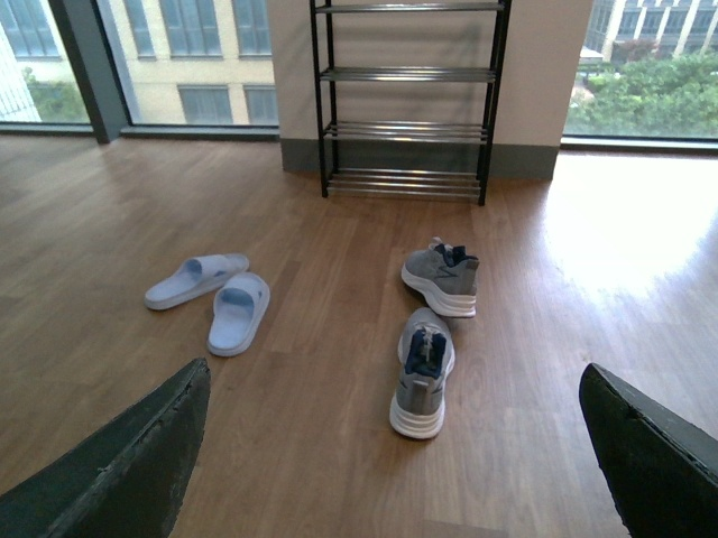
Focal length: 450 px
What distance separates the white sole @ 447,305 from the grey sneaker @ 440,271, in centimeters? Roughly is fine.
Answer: Approx. 8 cm.
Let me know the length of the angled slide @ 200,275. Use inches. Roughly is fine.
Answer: Approx. 9 in.
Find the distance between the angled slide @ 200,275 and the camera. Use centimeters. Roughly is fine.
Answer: Approx. 97 cm.
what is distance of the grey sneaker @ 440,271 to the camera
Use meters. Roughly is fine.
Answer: Approx. 0.91 m.
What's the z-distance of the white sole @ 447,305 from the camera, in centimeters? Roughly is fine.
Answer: Approx. 87 cm.
